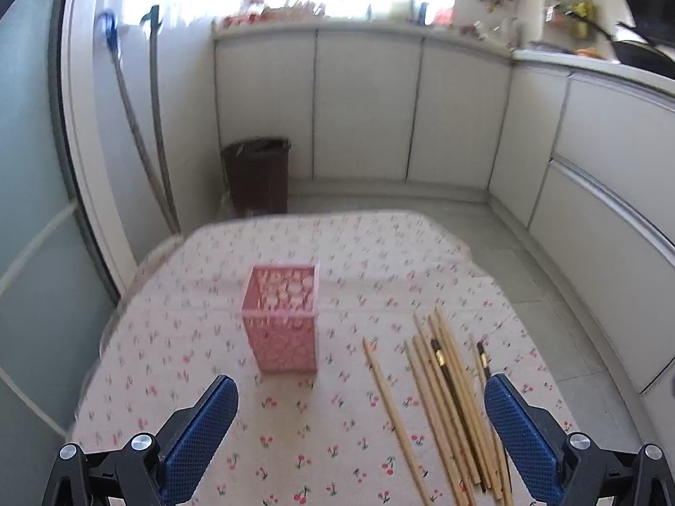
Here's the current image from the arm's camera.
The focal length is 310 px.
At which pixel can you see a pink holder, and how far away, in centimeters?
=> (x=280, y=330), 28.3 centimetres
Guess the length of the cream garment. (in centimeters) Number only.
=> Cream garment not found
